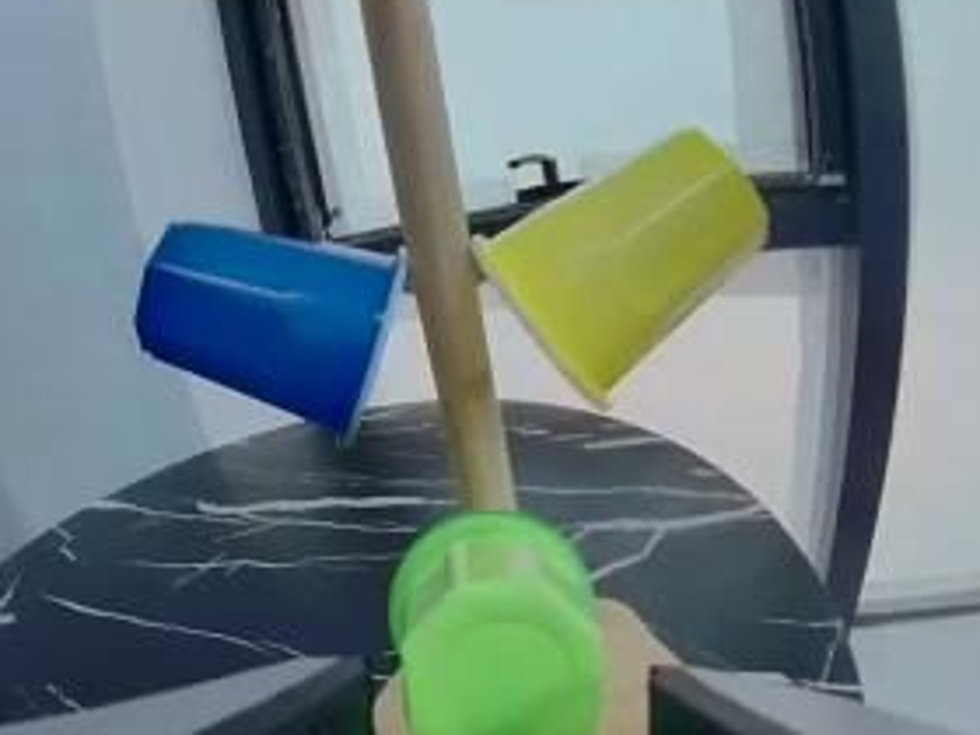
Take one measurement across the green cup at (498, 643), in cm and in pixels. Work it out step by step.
True size ~ 4.6 cm
Opposite edges: (398, 651), (601, 636)
Size in pixels = sqrt((601 - 398)**2 + (651 - 636)**2) = 204 px
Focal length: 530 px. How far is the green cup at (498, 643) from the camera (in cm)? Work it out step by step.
Depth = focal length * true size / size in pixels = 530 * 4.6 / 204 = 12.0 cm
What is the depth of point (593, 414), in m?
0.58
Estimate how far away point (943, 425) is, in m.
0.77
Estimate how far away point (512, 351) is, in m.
0.92
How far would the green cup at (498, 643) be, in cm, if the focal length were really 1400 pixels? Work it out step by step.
Depth = focal length * true size / size in pixels = 1400 * 4.6 / 204 = 31.6 cm
